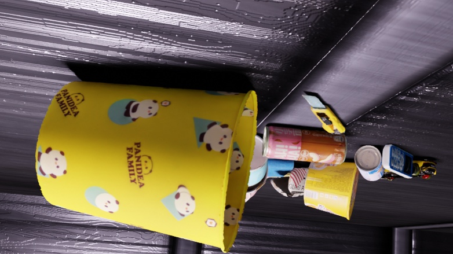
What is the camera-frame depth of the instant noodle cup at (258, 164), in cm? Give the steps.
Edge pixels: (256, 135), (247, 201)
Actual span across the line of sight: about 13.3 cm
Span in the image = sqrt((256 - 247)^2 + (201 - 135)^2) = 67 px
Focal length: about 530 px
Depth = focal length * actual span / span in the image = 530 * 13.3 / 67 = 105.2 cm
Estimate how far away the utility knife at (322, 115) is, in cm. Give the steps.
Edge pixels: (306, 92), (339, 134)
Actual span across the line of sight: about 8.4 cm
Span in the image = sqrt((339 - 306)^2 + (134 - 92)^2) = 53 px
Depth = focal length * actual span / span in the image = 530 * 8.4 / 53 = 84.0 cm
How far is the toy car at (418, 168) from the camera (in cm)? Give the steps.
Edge pixels: (384, 172), (436, 170)
Actual span across the line of sight: about 11.6 cm
Span in the image = sqrt((436 - 384)^2 + (172 - 170)^2) = 52 px
Depth = focal length * actual span / span in the image = 530 * 11.6 / 52 = 118.2 cm
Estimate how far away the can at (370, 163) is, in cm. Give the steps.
Edge pixels: (368, 145), (368, 180)
Actual span across the line of sight: about 7.5 cm
Span in the image = 180 - 145 = 35 px
Depth = focal length * actual span / span in the image = 530 * 7.5 / 35 = 113.6 cm
